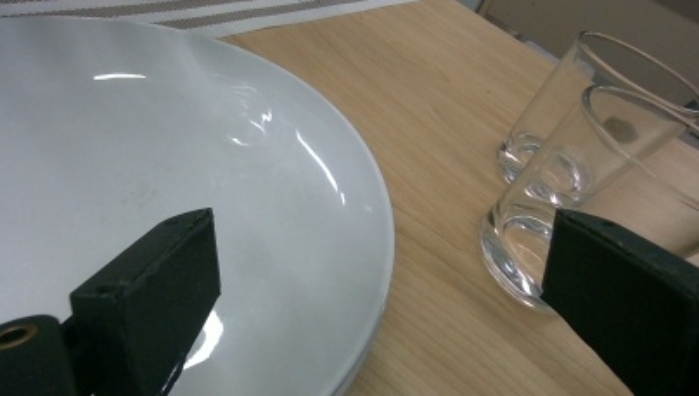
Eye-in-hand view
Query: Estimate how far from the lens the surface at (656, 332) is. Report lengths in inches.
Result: 2.6 inches from the camera.
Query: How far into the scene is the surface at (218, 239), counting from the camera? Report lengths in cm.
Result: It's 14.9 centimetres away.
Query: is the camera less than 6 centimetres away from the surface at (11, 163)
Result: No
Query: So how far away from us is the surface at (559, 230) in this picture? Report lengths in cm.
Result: Close to 9.1 centimetres.
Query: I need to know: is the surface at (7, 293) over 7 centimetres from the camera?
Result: Yes
